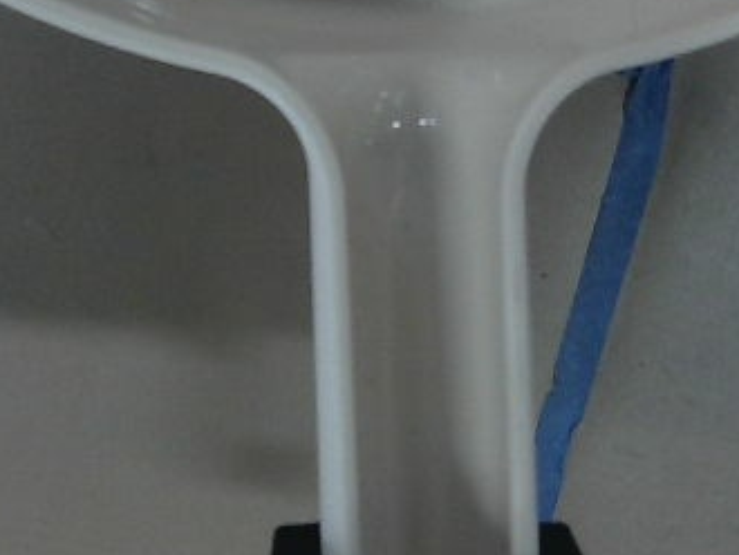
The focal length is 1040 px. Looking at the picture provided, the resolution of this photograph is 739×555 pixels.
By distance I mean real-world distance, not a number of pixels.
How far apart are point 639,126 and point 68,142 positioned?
4.84 inches

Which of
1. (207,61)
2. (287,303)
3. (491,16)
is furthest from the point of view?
(287,303)

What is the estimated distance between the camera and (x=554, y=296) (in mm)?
237

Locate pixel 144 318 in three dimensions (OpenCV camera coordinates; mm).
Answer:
(-50, 9, 228)

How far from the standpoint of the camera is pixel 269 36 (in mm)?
195

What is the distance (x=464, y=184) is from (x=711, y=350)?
110mm

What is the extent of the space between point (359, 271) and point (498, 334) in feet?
0.07

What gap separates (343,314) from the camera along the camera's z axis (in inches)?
6.09

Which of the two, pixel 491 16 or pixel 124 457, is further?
pixel 124 457

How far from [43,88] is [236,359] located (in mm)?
72

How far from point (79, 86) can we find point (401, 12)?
0.226 feet

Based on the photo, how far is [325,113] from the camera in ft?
0.52

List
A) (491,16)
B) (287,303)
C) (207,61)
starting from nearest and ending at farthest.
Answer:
(207,61) < (491,16) < (287,303)

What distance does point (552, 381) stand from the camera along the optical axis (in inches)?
9.54

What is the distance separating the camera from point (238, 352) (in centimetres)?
23.2

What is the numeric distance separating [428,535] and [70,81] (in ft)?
0.39

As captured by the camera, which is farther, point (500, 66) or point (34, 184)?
point (34, 184)

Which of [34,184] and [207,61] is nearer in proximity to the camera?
[207,61]

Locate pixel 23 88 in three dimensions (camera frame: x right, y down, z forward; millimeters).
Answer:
(-72, -39, 212)

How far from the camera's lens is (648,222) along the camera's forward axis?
0.766 ft

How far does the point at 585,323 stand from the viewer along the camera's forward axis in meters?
0.24

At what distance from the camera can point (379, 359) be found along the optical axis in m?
0.16

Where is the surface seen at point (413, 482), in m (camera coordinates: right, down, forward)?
(0.006, 0.030, 0.155)
